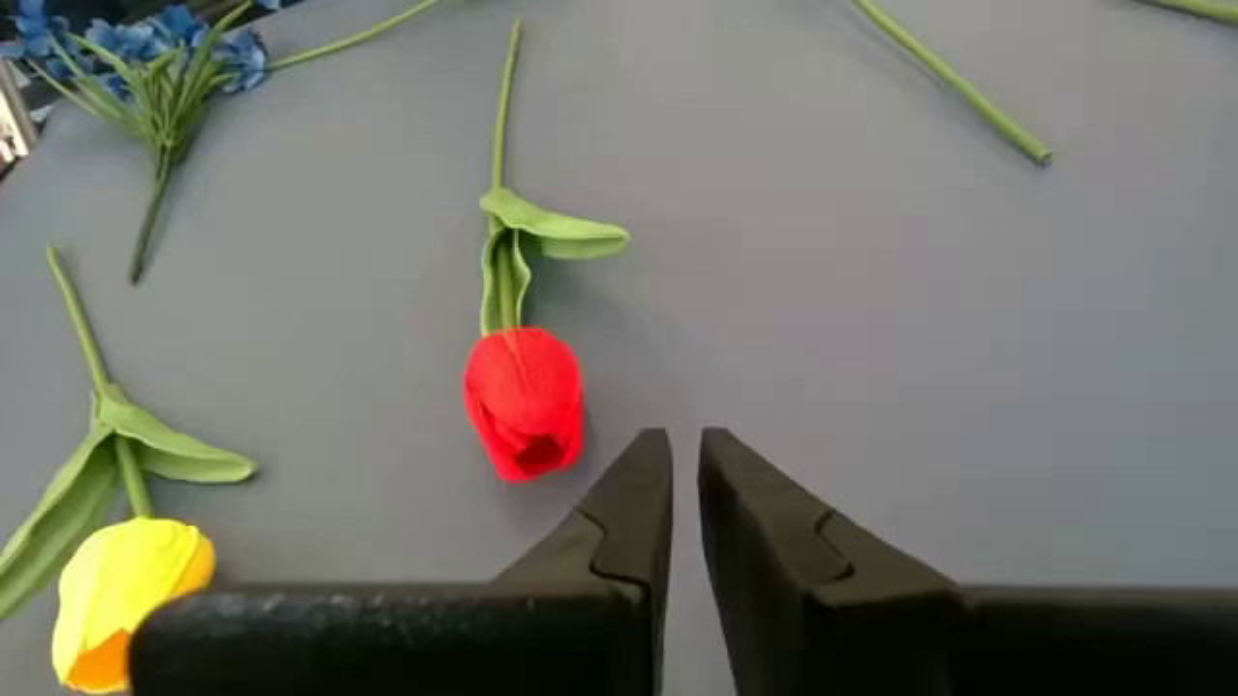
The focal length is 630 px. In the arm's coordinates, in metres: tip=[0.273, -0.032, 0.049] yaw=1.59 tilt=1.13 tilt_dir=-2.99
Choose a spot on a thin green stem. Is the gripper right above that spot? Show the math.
Thin green stem: at (165, 155)
Where the gripper would land: (733, 581)
Gap right in the picture: about -0.324 m
Gap up in the picture: about 0.298 m
Picture right, in the arm's axes = (cos(yaw), sin(yaw)) = (cos(1.59), sin(1.59)) = (-0.019, 1.000)
Picture up, in the arm's axes = (-sin(yaw), cos(yaw)) = (-1.000, -0.019)
Move = gap right * picture right + gap up * picture up = -0.324 * (-0.019, 1.000) + 0.298 * (-1.000, -0.019) = (-0.292, -0.330) m
New position = tip + move = (0.273, -0.032) + (-0.292, -0.330) = (-0.019, -0.362) m
Distance to move = sqrt((-0.292)^2 + (-0.330)^2) = 0.441 m
Lined up (within 0.02 m)? 0.441 >= 0.02, so no
